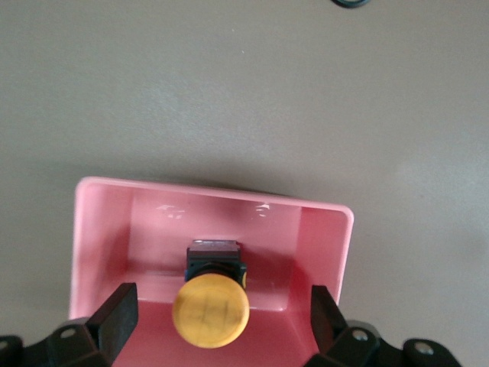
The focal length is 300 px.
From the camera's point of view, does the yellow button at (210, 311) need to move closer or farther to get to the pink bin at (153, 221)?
farther
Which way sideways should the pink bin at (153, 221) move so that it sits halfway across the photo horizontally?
right
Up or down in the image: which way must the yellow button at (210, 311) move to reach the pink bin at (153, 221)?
up
